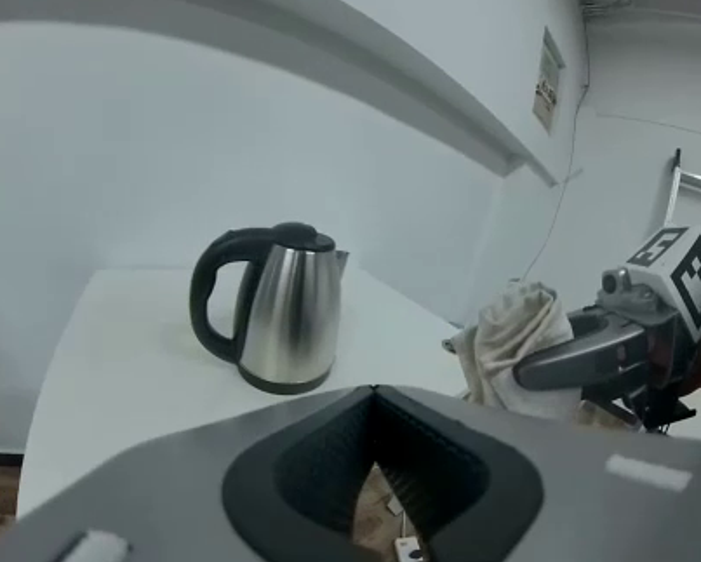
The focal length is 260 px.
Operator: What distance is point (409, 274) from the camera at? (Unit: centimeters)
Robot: 113
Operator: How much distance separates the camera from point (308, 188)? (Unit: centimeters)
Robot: 72
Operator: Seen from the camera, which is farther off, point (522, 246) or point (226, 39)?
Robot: point (522, 246)
